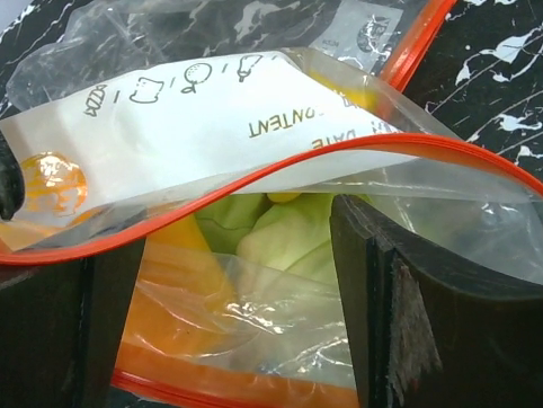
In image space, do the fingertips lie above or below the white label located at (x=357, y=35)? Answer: below
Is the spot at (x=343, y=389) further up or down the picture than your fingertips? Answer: down
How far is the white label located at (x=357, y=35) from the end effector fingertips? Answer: around 19.2 cm
